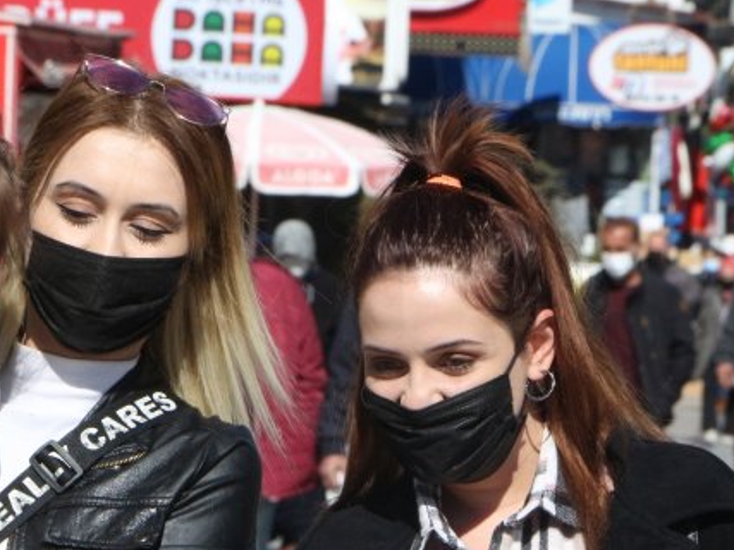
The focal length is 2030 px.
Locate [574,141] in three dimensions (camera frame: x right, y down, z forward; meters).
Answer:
(3.29, -2.11, 32.43)

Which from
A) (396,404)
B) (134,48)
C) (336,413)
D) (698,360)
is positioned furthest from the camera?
(698,360)

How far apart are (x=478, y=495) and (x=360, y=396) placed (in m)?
0.23

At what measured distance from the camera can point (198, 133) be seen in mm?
3172

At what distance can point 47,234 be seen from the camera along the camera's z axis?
10.3 feet

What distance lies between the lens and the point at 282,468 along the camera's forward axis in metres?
9.11

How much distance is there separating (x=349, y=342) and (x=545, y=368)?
698 cm

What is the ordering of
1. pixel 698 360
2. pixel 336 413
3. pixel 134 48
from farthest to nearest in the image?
pixel 698 360
pixel 134 48
pixel 336 413

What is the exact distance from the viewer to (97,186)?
310cm

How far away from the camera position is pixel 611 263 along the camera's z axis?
13809 mm

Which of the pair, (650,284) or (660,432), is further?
(650,284)

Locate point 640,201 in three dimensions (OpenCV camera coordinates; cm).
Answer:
(446, -119, 3353)

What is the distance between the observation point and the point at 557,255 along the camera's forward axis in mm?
3031

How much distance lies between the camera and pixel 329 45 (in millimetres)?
12932

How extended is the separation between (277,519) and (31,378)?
643 cm

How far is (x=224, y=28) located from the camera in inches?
504

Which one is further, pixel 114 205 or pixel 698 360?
pixel 698 360

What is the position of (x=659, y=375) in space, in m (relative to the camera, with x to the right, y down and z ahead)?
(1.90, 0.66, 13.33)

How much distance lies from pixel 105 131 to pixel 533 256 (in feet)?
2.29

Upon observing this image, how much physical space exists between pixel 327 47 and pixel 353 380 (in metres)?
9.84

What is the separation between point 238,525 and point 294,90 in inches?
391

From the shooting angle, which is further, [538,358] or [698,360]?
[698,360]

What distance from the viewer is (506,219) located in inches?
118
